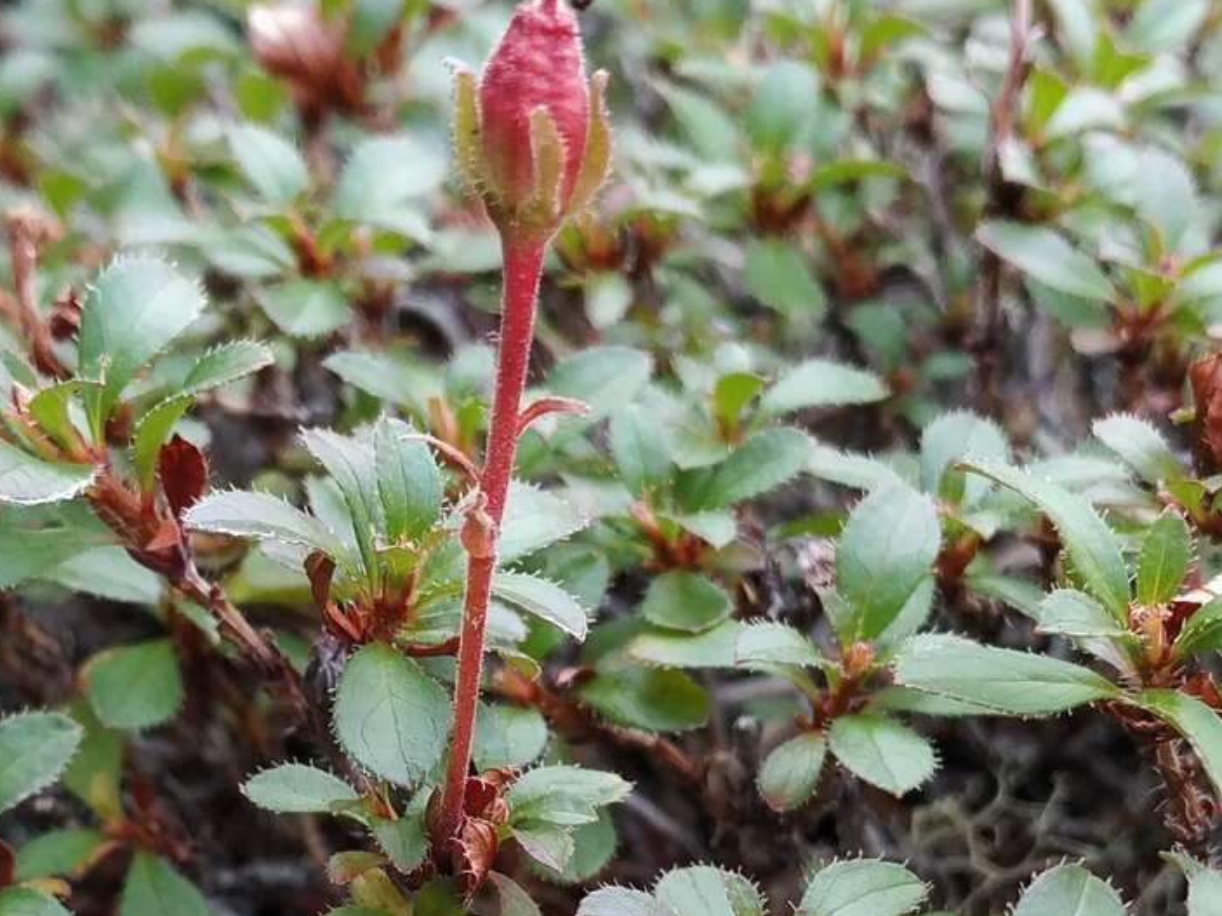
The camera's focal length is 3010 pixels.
Tell me the distance from the viewpoint to the hairy stem at x=485, y=522. Give it in meters. Format: JSON

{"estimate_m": 0.119}

which one closer to camera, the point at x=611, y=391 or the upright flower stalk at x=529, y=212? Format: JSON

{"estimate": "upright flower stalk at x=529, y=212"}

In the actual world, the point at x=611, y=391 is how far from the hairy stem at x=485, y=522 (meters)? Format: JSON

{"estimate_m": 0.028}

